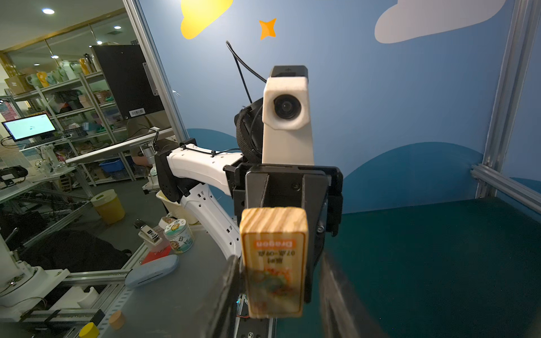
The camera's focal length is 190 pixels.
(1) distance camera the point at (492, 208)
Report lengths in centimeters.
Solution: 59.2 cm
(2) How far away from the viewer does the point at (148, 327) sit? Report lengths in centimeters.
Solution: 50.0 cm
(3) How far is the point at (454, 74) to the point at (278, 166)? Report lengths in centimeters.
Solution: 70.4 cm
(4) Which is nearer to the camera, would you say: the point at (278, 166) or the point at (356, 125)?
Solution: the point at (278, 166)
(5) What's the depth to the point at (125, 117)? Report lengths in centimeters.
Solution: 72.4 cm
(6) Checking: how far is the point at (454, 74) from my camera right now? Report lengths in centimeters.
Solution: 56.0 cm
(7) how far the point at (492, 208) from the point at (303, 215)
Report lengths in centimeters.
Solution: 85.9 cm
